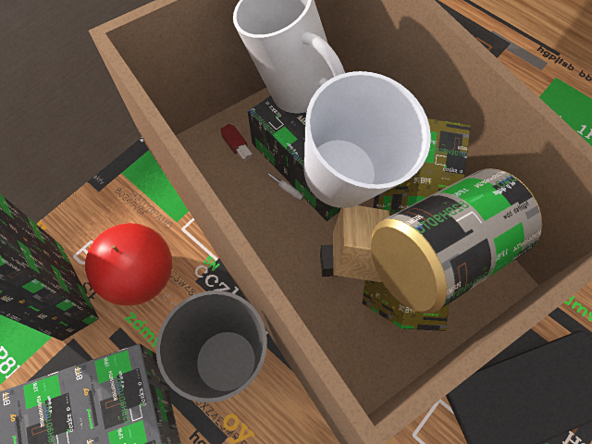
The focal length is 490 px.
i need the depth for the mug located at column 287, row 49
Answer in mm. A rough figure will do.
=> Somewhere near 415 mm.
How far away from the viewer does pixel column 94, row 440 sit? Answer in mm. A rough figure will do.
=> Estimated at 373 mm.
What's the distance to the plug located at column 287, row 188 from the camera position? Answer in mm. A rough figure will do.
=> The camera is 526 mm from the plug located at column 287, row 188.
